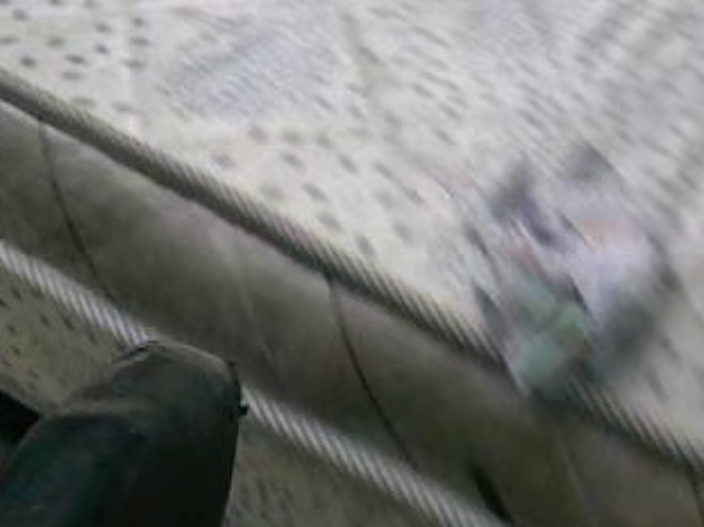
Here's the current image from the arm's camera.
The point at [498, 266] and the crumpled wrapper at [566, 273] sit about 2.9 cm from each other.
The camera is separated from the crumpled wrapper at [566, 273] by 32.0 cm.
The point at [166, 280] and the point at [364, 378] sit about 9.2 cm from each other.
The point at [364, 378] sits 34.5 cm from the camera.
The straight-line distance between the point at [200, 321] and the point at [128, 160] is 7.2 cm.
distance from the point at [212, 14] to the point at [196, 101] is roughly 6.6 cm
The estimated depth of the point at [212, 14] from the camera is 45.8 cm.
